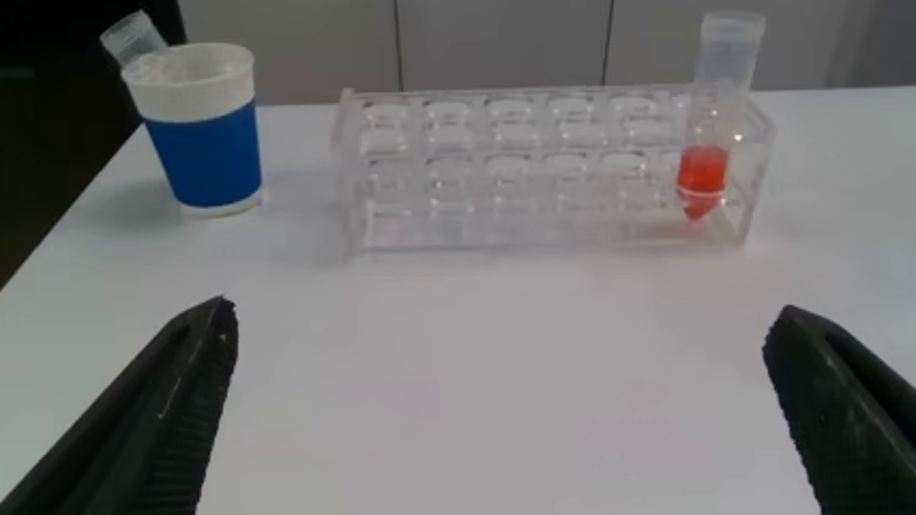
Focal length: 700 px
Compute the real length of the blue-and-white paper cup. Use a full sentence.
Physically, the blue-and-white paper cup is about 10.7 cm in length.
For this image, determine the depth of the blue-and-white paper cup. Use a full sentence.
In camera coordinates, the blue-and-white paper cup has a depth of 41.7 cm.
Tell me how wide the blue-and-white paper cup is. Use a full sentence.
The blue-and-white paper cup is roughly 6.3 cm across.
